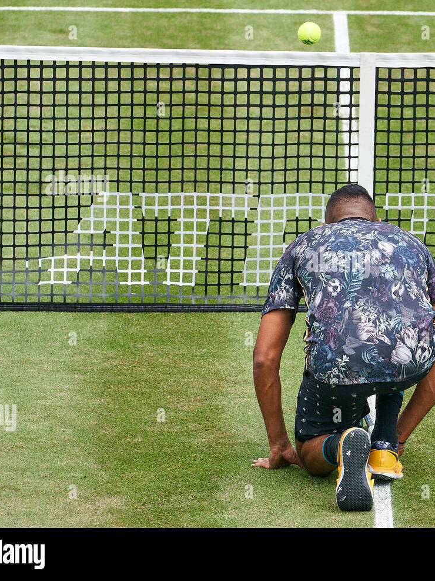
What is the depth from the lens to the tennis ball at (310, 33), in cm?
1377.3
